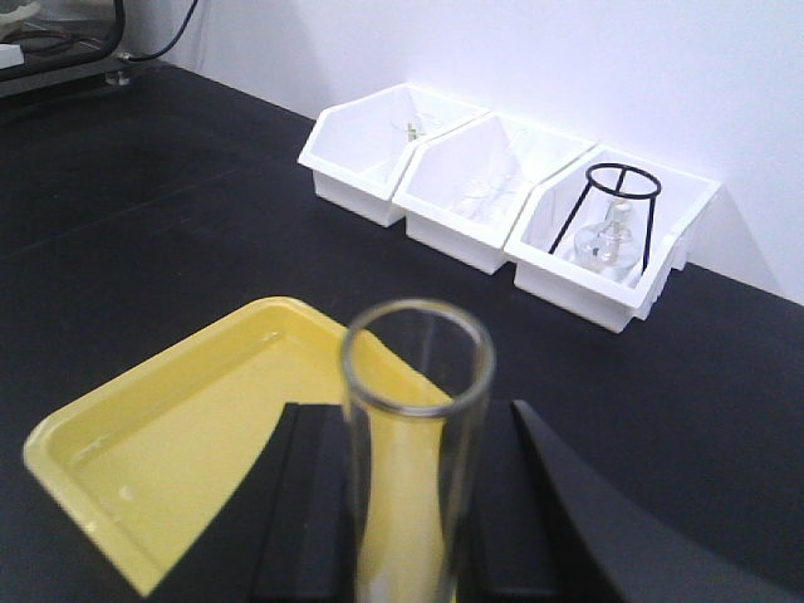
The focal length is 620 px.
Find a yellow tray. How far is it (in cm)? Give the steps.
Location: (148, 452)
Endpoints: (78, 524), (301, 301)
Apparent size = √((301 − 78)² + (524 − 301)²) = 315 px
Physical size ≈ 27.4 cm
Distance from the camera = focal length × physical size / apparent size = 620 × 27.4 / 315 = 53.9 cm
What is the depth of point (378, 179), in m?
0.924
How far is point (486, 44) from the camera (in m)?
0.860
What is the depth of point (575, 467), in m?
0.092
